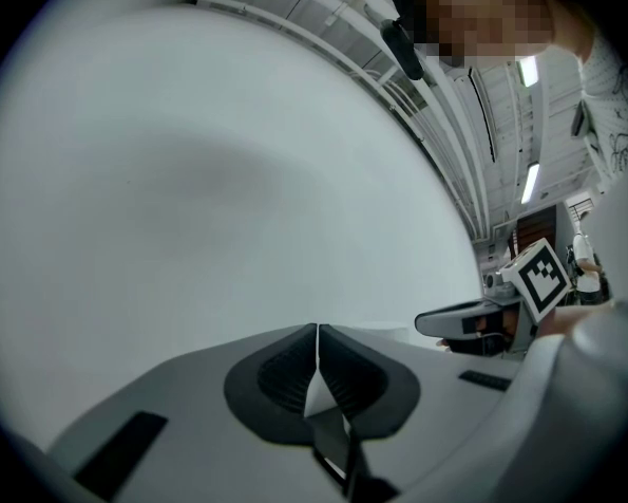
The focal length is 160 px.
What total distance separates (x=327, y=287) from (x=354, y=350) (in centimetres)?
10.5

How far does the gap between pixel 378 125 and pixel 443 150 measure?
1267 millimetres

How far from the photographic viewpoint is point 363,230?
0.241 m

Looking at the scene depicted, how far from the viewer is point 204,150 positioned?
12.8 centimetres

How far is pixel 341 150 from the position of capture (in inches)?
10.79

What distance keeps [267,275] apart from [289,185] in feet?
0.358

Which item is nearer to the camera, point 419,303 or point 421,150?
point 419,303

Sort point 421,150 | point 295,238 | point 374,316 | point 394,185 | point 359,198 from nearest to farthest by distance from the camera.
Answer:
point 295,238, point 374,316, point 359,198, point 394,185, point 421,150

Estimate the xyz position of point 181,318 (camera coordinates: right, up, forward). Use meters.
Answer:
(-0.097, -0.050, 0.091)

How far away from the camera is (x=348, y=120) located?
352 mm

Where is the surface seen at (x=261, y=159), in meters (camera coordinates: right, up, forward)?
(-0.062, 0.109, 0.166)

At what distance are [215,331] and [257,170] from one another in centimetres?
16.1

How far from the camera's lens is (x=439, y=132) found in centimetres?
97.1

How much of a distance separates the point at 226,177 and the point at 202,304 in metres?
0.120

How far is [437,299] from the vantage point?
0.387 metres

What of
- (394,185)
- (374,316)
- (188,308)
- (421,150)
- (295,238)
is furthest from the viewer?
(421,150)

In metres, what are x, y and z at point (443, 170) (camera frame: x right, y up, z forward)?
(1.325, 0.817, 1.252)

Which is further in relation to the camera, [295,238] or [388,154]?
[388,154]

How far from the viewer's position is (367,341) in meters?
0.077

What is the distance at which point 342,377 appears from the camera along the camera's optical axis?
8.1cm

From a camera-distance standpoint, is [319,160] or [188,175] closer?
[188,175]

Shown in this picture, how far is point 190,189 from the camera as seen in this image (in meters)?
0.115

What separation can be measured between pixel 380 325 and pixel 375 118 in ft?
2.514
